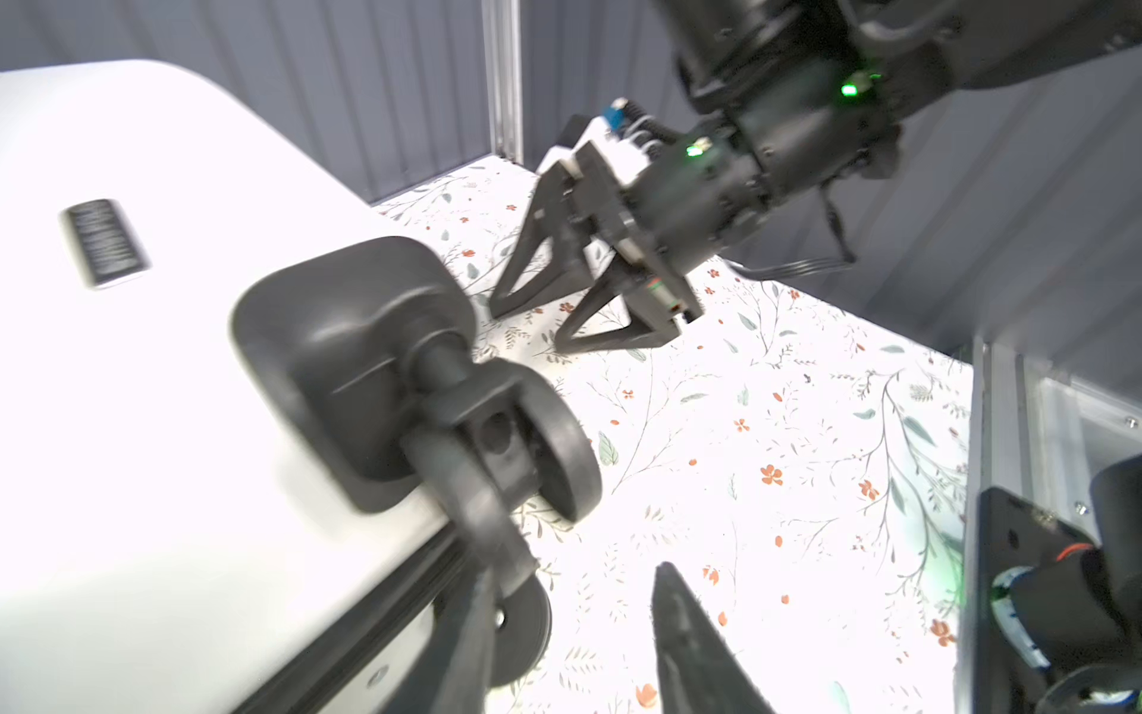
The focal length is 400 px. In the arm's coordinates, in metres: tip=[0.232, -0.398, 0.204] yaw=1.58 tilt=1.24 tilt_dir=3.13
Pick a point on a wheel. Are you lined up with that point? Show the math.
Wheel: at (525, 626)
Going straight down, the gripper lands at: (549, 702)
Offset right in the image ≈ -0.015 m
Offset up in the image ≈ 0.025 m
Image right, in the arm's axes = (cos(yaw), sin(yaw)) = (cos(1.58), sin(1.58)) = (-0.009, 1.000)
Image up, in the arm's axes = (-sin(yaw), cos(yaw)) = (-1.000, -0.009)
Move = offset right * image right + offset up * image up = -0.015 * (-0.009, 1.000) + 0.025 * (-1.000, -0.009) = (-0.025, -0.015) m
Goal = tip + move = (0.232, -0.398) + (-0.025, -0.015) = (0.207, -0.413) m
Distance to move = sqrt((-0.025)^2 + (-0.015)^2) = 0.029 m
Lined up (within 0.02 m)? 0.029 >= 0.02, so no
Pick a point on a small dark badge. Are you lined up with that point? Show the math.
Small dark badge: at (109, 249)
Going straight down, the gripper lands at: (549, 702)
Offset right in the image ≈ -0.144 m
Offset up in the image ≈ 0.081 m
Image right, in the arm's axes = (cos(yaw), sin(yaw)) = (cos(1.58), sin(1.58)) = (-0.009, 1.000)
Image up, in the arm's axes = (-sin(yaw), cos(yaw)) = (-1.000, -0.009)
Move = offset right * image right + offset up * image up = -0.144 * (-0.009, 1.000) + 0.081 * (-1.000, -0.009) = (-0.080, -0.145) m
Goal = tip + move = (0.232, -0.398) + (-0.080, -0.145) = (0.152, -0.543) m
Distance to move = sqrt((-0.080)^2 + (-0.145)^2) = 0.166 m
Lined up (within 0.02 m)? 0.166 >= 0.02, so no
